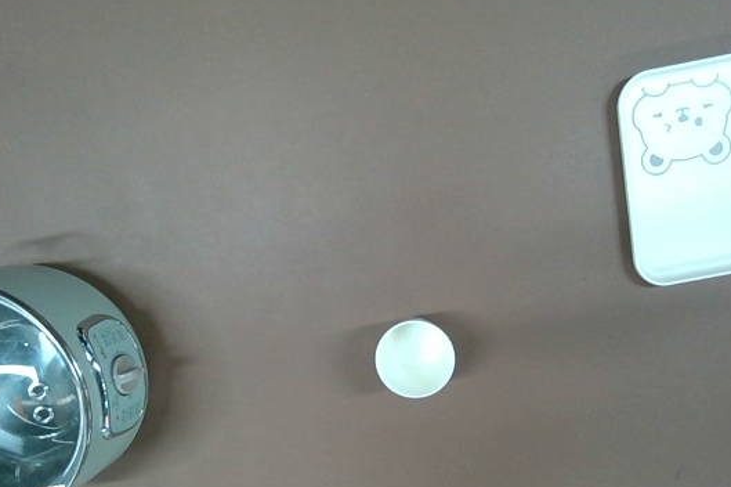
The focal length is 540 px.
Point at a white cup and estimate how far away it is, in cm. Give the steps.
Location: (413, 353)
Opposite edges: (387, 386), (443, 330)
Apparent size = √((443 − 387)² + (386 − 330)²) = 79 px
Real size ≈ 8.8 cm
Depth = focal length × real size ÷ apparent size = 540 × 8.8 ÷ 79 = 60.2 cm
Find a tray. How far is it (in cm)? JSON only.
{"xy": [717, 133], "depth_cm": 55.3}
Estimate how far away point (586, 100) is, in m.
0.55
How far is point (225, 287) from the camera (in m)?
0.60
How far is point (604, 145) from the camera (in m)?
0.56
